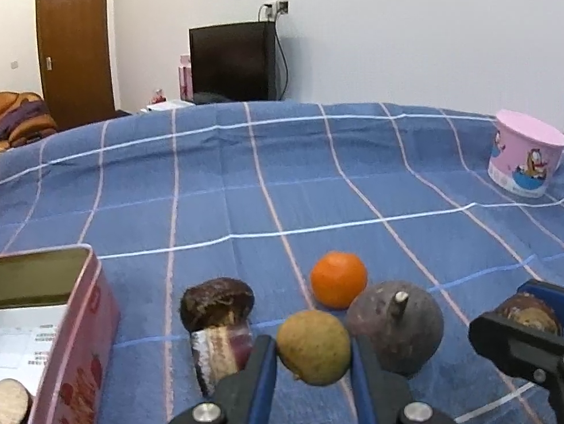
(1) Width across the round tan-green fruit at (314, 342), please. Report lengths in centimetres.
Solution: 2.4 centimetres
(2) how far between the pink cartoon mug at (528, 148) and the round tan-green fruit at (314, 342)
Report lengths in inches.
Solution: 14.6 inches
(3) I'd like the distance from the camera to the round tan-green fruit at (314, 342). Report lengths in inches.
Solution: 4.3 inches
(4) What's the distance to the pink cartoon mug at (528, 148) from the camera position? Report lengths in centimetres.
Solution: 33.8 centimetres
